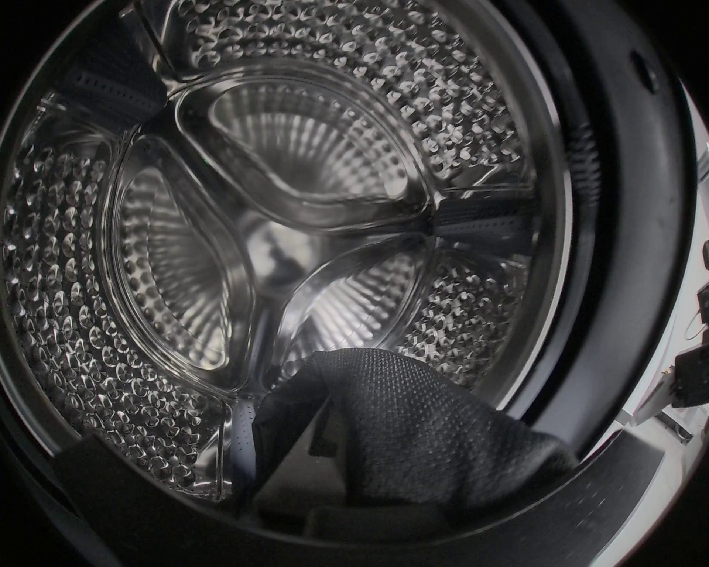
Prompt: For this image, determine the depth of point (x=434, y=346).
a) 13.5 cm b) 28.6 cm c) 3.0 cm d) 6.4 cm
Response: b

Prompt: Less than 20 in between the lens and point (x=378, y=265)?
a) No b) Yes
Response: b

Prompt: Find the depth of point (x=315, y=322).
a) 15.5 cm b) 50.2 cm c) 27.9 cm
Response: c

